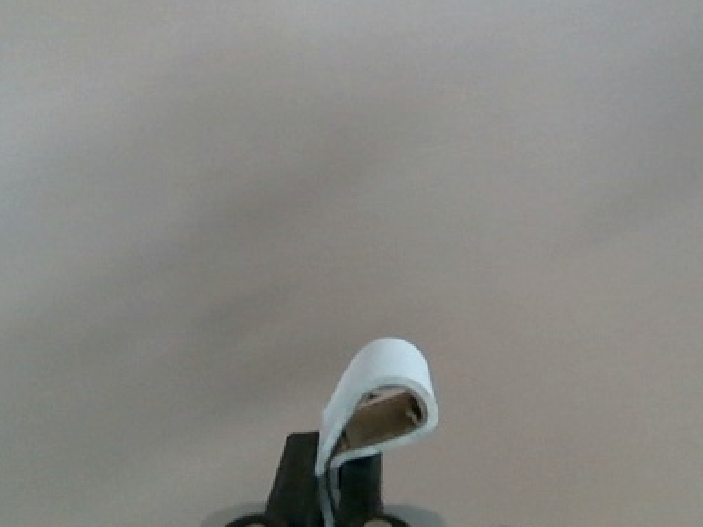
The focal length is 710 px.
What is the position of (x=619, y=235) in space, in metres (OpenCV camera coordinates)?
(0.115, -0.012, 0.298)

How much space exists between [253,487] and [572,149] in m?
0.21

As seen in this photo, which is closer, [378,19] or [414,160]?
[378,19]

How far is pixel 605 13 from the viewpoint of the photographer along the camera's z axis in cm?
26.5

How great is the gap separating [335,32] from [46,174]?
132 mm

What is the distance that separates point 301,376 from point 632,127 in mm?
179

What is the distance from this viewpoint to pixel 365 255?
0.993 ft

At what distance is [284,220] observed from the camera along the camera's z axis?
0.977ft

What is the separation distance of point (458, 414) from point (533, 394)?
1.40 inches

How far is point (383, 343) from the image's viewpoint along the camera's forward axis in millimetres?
161

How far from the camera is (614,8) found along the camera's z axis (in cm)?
26.4

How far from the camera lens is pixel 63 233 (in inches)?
11.86

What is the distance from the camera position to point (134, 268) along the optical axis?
0.31 m

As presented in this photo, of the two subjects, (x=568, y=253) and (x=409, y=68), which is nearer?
(x=409, y=68)

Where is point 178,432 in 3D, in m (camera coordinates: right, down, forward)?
(-0.079, 0.078, 0.336)

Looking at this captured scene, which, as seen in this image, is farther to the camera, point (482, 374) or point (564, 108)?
point (482, 374)

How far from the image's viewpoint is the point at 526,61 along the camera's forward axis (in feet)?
0.89

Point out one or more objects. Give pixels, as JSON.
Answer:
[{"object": "whitish band", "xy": [379, 401]}]
